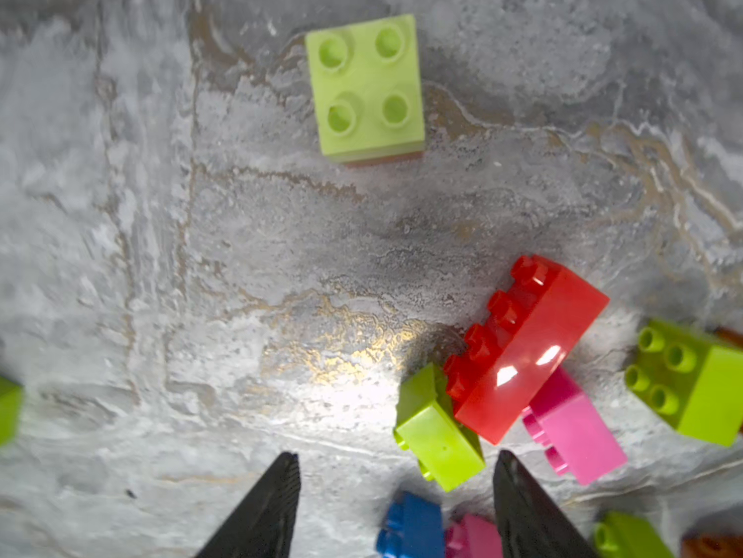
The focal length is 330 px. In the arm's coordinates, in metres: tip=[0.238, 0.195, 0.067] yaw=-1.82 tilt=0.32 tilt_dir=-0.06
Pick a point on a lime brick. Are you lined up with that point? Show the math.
Lime brick: at (439, 434)
Spot straight below the gripper: (406, 411)
Error right in the image ≈ 0.012 m
Error up in the image ≈ -0.006 m
Image right, in the arm's axes = (cos(yaw), sin(yaw)) = (cos(-1.82), sin(-1.82)) = (-0.247, -0.969)
Image up, in the arm's axes = (-sin(yaw), cos(yaw)) = (0.969, -0.247)
Move = error right * image right + error up * image up = 0.012 * (-0.247, -0.969) + (-0.006) * (0.969, -0.247) = (-0.009, -0.010) m
New position = tip + move = (0.238, 0.195) + (-0.009, -0.010) = (0.229, 0.185) m
Length of the move = sqrt((-0.009)^2 + (-0.010)^2) = 0.013 m
Lined up (within 0.02 m)? 0.013 < 0.02, so yes
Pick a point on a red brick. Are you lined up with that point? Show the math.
Red brick: at (520, 361)
Spot straight below the gripper: (406, 411)
Error right in the image ≈ 0.040 m
Error up in the image ≈ 0.022 m
Image right, in the arm's axes = (cos(yaw), sin(yaw)) = (cos(-1.82), sin(-1.82)) = (-0.247, -0.969)
Image up, in the arm's axes = (-sin(yaw), cos(yaw)) = (0.969, -0.247)
Move = error right * image right + error up * image up = 0.040 * (-0.247, -0.969) + 0.022 * (0.969, -0.247) = (0.011, -0.044) m
New position = tip + move = (0.238, 0.195) + (0.011, -0.044) = (0.249, 0.151) m
Length of the move = sqrt(0.011^2 + (-0.044)^2) = 0.045 m
Lined up (within 0.02 m)? 0.045 >= 0.02, so no
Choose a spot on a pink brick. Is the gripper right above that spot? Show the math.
Pink brick: at (577, 434)
Spot straight below the gripper: (406, 411)
Error right in the image ≈ 0.062 m
Error up in the image ≈ -0.005 m
Image right, in the arm's axes = (cos(yaw), sin(yaw)) = (cos(-1.82), sin(-1.82)) = (-0.247, -0.969)
Image up, in the arm's axes = (-sin(yaw), cos(yaw)) = (0.969, -0.247)
Move = error right * image right + error up * image up = 0.062 * (-0.247, -0.969) + (-0.005) * (0.969, -0.247) = (-0.020, -0.059) m
New position = tip + move = (0.238, 0.195) + (-0.020, -0.059) = (0.218, 0.136) m
Length of the move = sqrt((-0.020)^2 + (-0.059)^2) = 0.062 m
Lined up (within 0.02 m)? 0.062 >= 0.02, so no
